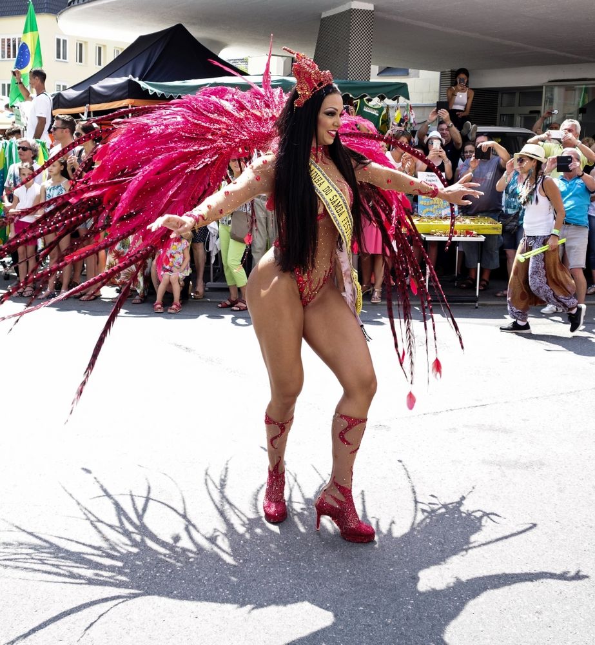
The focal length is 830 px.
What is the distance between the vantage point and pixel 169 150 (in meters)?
3.62

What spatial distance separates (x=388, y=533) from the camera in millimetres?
3533

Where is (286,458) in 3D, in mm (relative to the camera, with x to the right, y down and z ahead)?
(-58, 717, 4402)

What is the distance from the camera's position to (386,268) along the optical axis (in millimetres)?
3914

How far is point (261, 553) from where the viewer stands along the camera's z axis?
332 cm

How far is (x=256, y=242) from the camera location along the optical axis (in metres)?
9.22

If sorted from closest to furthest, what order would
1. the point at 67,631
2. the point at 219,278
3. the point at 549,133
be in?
the point at 67,631
the point at 549,133
the point at 219,278

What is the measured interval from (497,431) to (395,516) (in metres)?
1.45

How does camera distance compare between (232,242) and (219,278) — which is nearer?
(232,242)

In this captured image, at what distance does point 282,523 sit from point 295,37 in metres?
14.7

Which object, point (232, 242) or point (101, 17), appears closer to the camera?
point (232, 242)

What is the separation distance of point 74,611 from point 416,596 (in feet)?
3.95

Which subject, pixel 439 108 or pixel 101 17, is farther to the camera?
pixel 101 17

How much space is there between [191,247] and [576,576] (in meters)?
7.41

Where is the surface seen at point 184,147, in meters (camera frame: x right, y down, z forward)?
(-0.49, -0.76, 3.62)

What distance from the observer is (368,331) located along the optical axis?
812cm

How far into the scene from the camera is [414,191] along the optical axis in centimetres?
368

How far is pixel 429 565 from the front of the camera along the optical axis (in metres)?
3.26

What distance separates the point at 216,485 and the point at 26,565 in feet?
3.51

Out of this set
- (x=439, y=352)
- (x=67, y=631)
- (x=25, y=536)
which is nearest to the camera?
(x=67, y=631)

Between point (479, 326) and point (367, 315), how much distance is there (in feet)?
3.99

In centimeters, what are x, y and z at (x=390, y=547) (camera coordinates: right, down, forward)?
(38, 92, 341)

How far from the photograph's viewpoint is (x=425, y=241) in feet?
33.8
